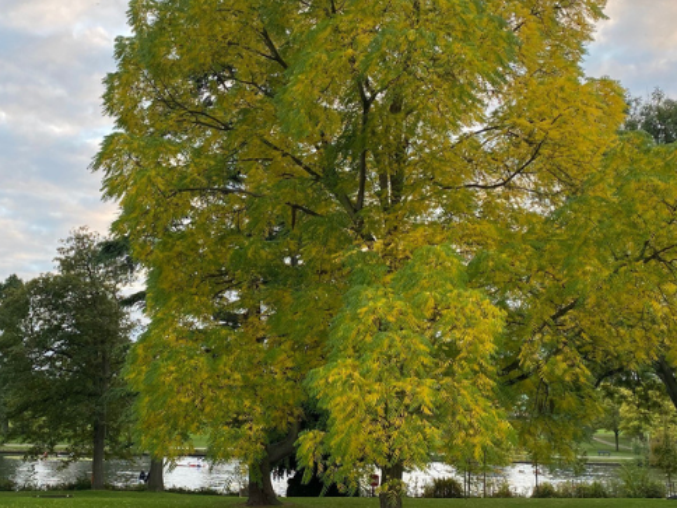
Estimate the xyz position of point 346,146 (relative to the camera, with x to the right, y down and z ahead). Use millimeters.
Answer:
(115, -1744, 12100)

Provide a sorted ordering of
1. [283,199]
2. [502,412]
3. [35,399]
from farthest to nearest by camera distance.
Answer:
[35,399] > [283,199] > [502,412]

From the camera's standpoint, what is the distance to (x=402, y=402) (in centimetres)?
980

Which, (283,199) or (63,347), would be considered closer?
(283,199)

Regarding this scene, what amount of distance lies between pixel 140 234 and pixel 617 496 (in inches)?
969

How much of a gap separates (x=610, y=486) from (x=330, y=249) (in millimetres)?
27820

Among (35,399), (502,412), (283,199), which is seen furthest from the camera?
(35,399)

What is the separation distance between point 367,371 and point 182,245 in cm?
492

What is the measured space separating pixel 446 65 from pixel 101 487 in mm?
27831

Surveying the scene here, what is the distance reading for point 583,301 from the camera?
1106 cm

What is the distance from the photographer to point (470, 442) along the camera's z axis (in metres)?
9.72

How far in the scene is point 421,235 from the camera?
11.2 metres

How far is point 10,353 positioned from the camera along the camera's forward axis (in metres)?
30.5

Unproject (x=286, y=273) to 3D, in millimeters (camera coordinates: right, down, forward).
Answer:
(-913, 336, 12877)

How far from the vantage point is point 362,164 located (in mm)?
12528

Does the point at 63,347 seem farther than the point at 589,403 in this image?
Yes

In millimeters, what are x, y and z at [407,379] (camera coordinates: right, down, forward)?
(830, 1537, 9356)

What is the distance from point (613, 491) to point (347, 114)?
990 inches

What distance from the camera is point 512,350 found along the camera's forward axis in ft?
39.7

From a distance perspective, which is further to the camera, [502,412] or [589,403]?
[589,403]

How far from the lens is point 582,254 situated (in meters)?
10.7

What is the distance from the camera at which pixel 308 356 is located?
40.1 ft

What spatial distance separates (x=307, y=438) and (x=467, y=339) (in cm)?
259
